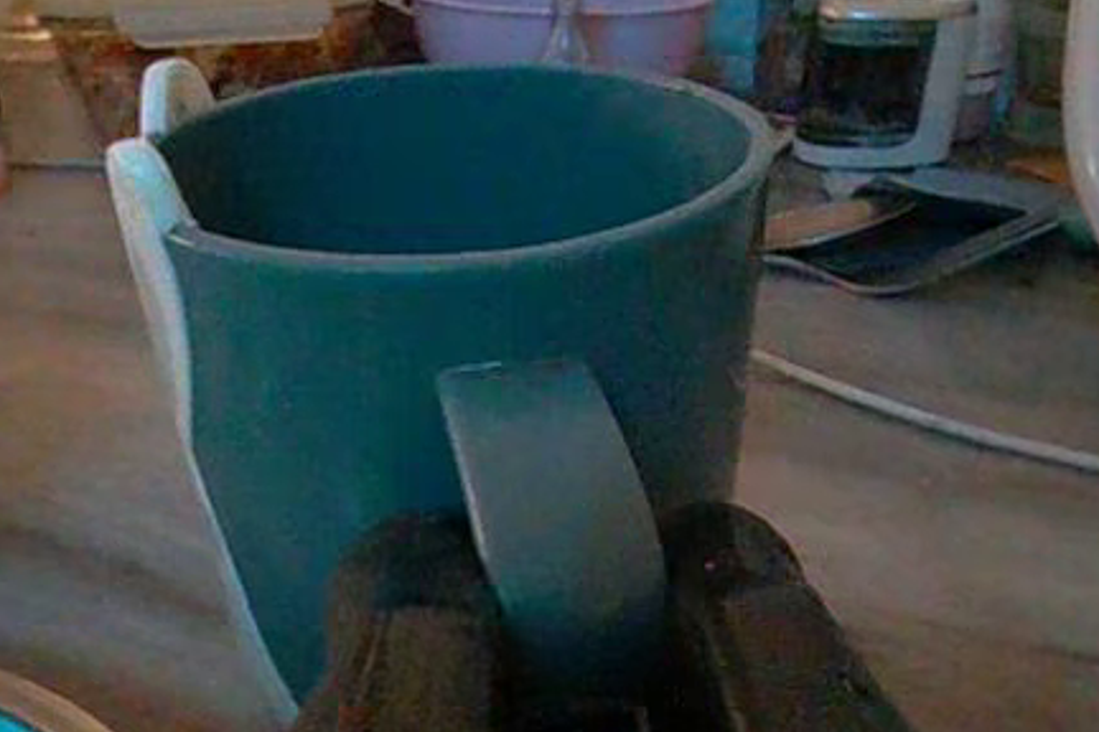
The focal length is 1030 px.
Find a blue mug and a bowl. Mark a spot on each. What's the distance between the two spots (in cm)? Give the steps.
Blue mug: pixel (441, 288), depth ≈ 8.8 cm
Bowl: pixel (644, 21), depth ≈ 41.3 cm
Difference in the image plane ≈ 18.3 cm
Depth difference = 41.3 − 8.8 = 32.5 cm
Straight-line distance = √(difference in the image plane² + depth difference²) = √(18.3² + 32.5²) = 37.3 cm
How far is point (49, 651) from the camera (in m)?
0.192
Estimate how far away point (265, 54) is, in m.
0.461
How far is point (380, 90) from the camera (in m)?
0.151
